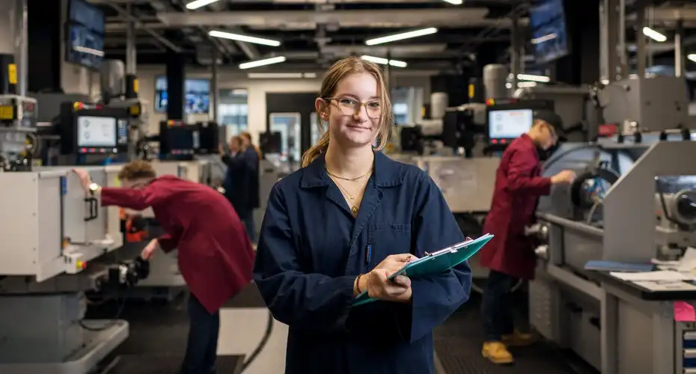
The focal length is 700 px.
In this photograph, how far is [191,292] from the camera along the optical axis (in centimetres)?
395

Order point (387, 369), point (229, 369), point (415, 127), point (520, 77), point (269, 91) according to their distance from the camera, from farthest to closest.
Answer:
point (269, 91), point (520, 77), point (415, 127), point (229, 369), point (387, 369)

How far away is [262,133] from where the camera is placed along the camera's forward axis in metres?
14.1

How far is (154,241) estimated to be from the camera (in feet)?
13.5

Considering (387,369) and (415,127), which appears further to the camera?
(415,127)

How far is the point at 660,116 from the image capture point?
452cm

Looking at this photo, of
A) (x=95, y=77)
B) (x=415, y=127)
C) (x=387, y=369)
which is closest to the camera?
(x=387, y=369)

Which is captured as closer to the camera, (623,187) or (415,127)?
(623,187)

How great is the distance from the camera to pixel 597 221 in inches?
170

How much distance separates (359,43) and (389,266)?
12.7 metres

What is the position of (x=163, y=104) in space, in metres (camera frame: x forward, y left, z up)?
(16.08, 4.22, 1.89)

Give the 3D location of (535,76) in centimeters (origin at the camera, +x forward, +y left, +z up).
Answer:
(1429, -381, 225)

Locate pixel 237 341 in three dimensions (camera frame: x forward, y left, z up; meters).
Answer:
(5.32, 0.84, -1.17)

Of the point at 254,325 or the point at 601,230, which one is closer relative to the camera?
the point at 601,230

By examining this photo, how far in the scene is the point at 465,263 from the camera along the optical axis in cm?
178

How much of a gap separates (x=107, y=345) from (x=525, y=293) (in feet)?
12.7

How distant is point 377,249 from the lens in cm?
170

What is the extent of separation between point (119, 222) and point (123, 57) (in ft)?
36.8

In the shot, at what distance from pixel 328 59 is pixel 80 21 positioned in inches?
264

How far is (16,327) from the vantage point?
13.7ft

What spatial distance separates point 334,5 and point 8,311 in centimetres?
739

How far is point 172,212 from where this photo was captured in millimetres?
4004

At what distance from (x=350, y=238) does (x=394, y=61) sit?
12.4 metres
